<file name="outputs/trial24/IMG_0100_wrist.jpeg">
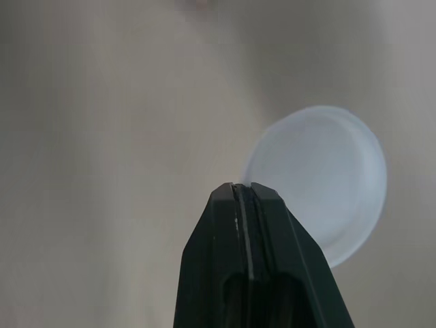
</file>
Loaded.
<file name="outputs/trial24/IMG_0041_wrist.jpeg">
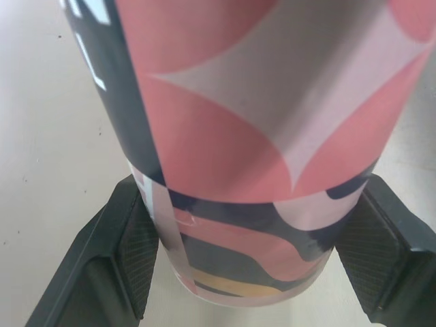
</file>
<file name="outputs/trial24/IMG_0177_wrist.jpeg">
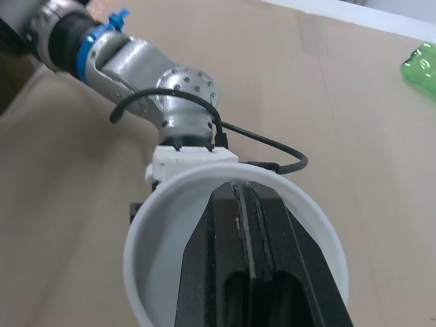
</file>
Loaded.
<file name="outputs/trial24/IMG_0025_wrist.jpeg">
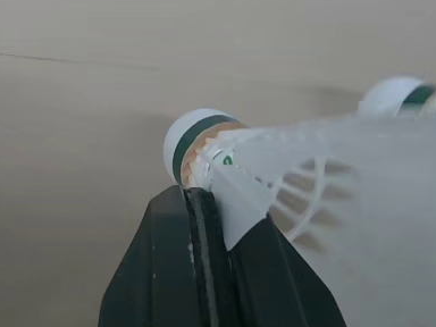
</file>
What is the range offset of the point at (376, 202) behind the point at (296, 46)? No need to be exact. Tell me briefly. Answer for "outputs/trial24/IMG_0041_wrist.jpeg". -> Around 3 cm deeper.
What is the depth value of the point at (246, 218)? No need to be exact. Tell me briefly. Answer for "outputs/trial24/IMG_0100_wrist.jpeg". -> About 7 cm from the camera.
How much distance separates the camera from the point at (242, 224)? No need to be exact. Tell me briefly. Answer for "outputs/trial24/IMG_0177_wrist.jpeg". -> 7 cm or so.
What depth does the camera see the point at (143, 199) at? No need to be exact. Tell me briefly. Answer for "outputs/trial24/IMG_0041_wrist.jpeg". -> About 6 cm.
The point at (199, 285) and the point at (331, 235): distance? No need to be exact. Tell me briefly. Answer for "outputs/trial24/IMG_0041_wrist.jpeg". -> Looks like 4 cm.
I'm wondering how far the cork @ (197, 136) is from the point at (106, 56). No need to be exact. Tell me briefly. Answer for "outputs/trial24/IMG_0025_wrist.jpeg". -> 9 cm or so.
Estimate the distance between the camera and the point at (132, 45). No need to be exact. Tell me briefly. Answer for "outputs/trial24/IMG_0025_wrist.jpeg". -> It's roughly 19 cm from the lens.
